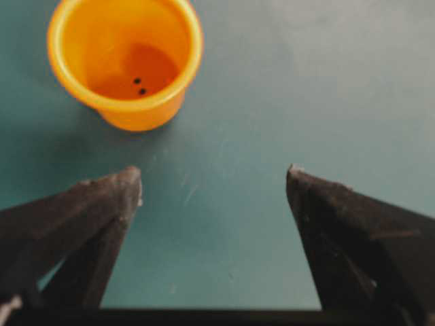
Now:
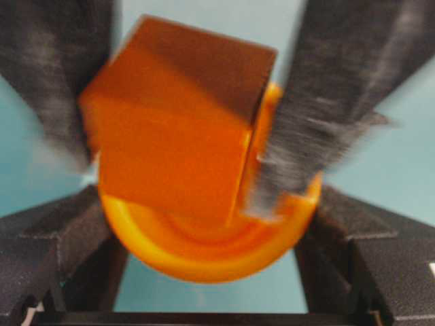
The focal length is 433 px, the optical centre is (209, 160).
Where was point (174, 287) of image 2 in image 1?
out of view
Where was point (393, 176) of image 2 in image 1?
out of view
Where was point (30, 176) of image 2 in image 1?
out of view
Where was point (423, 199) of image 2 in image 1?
out of view
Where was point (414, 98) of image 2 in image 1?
out of view
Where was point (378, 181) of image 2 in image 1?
out of view
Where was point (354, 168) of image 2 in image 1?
out of view
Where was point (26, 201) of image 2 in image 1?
out of view
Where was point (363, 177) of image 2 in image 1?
out of view
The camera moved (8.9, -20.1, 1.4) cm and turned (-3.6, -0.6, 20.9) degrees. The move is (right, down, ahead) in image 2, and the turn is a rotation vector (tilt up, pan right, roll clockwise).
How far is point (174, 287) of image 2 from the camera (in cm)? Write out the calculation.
In image 1: out of view, so can't triangulate
Depth ≈ 19.4 cm
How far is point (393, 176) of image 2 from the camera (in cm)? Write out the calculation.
In image 1: out of view, so can't triangulate
Depth ≈ 19.5 cm
